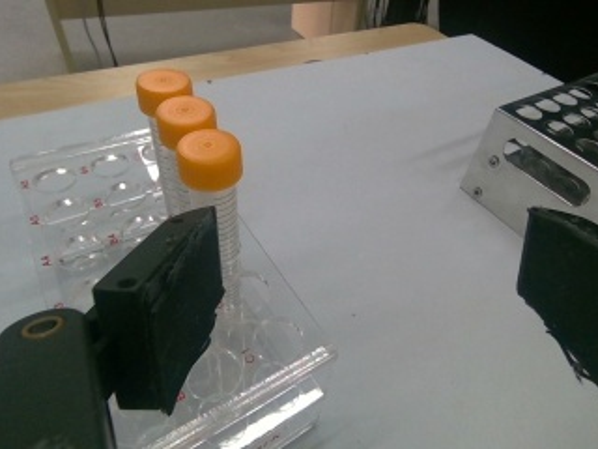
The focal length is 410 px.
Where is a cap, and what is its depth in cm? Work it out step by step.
Position in the image: (184, 113)
Edge pixels: (159, 129), (209, 103)
Size in the image = √((209 - 159)² + (129 - 103)²) = 56 px
Actual size ≈ 2.0 cm
Distance from the camera = focal length × actual size / size in the image = 410 × 2.0 / 56 = 14.6 cm
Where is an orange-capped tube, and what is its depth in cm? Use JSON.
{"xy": [208, 146], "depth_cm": 13.1}
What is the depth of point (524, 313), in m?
0.251
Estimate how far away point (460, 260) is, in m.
0.275
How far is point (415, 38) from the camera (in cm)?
60.0
